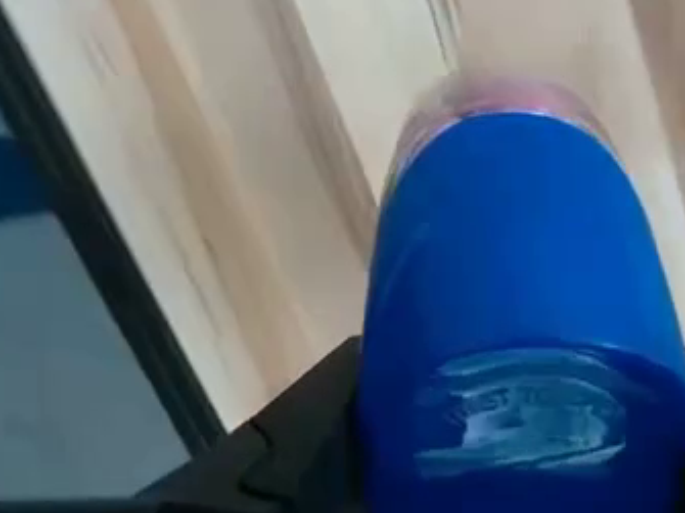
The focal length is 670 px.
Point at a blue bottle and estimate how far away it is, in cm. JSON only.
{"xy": [526, 401], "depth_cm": 7.2}
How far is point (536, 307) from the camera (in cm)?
7.2
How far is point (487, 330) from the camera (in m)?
0.071
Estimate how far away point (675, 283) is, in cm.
20.2
